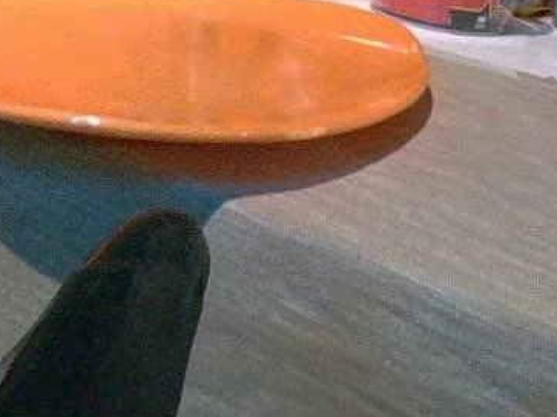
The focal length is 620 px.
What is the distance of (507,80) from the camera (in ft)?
1.014

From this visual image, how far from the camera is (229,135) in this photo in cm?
15.9

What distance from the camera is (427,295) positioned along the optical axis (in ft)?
0.473

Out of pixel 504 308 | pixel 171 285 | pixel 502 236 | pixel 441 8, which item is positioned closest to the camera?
pixel 171 285

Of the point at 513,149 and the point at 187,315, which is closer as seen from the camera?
the point at 187,315

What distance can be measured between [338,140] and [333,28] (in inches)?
4.89

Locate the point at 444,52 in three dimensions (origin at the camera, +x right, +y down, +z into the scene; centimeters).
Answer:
(9.6, -9.0, 34.6)

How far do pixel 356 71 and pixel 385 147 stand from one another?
61mm

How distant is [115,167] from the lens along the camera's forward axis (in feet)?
0.606

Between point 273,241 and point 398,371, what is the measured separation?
46 millimetres

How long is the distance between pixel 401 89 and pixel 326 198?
0.071m

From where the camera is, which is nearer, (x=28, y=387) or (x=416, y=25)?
(x=28, y=387)

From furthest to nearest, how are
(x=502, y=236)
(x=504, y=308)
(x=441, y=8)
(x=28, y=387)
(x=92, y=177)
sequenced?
(x=441, y=8)
(x=92, y=177)
(x=502, y=236)
(x=504, y=308)
(x=28, y=387)

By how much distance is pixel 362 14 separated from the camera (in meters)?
0.332

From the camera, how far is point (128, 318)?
0.245ft

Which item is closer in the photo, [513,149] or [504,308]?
[504,308]

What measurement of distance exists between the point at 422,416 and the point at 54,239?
0.133 meters

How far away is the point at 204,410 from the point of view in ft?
0.700

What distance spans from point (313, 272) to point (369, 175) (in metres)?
0.047

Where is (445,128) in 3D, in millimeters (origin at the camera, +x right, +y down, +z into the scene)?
(66, -32, 235)

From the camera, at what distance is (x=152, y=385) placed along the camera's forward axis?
3.11 inches

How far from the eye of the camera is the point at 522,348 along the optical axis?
0.133m

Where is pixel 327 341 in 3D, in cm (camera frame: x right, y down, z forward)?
(1.3, 3.5, 16.5)
